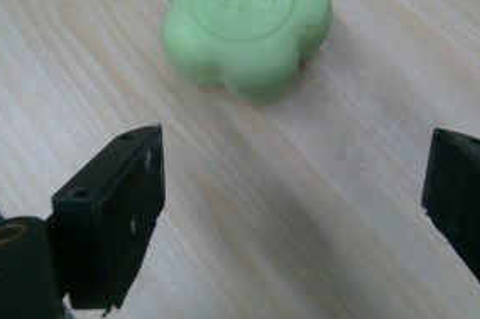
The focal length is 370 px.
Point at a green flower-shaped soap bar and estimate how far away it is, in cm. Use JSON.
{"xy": [247, 21], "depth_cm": 12.7}
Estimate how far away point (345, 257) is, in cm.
14.5
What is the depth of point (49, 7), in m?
0.17
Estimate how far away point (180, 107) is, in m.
0.16
